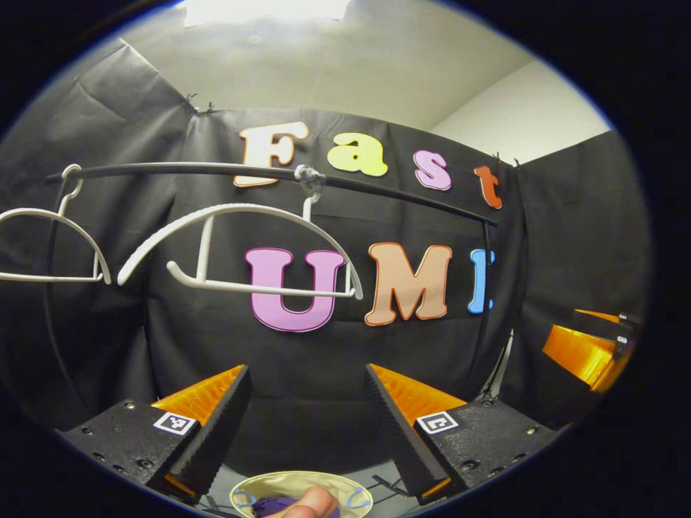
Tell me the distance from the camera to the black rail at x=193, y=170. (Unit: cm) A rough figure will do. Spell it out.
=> twenty-two centimetres
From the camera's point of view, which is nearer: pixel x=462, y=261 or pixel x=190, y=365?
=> pixel x=190, y=365
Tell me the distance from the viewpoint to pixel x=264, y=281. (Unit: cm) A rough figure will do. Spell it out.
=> sixty-four centimetres
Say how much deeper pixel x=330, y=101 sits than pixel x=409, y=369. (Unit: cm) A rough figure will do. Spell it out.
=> one hundred three centimetres
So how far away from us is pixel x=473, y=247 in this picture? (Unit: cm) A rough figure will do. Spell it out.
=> eighty-two centimetres
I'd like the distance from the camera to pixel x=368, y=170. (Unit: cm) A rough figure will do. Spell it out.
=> seventy-seven centimetres
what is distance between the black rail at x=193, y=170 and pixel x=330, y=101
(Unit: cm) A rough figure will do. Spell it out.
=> two hundred seventeen centimetres
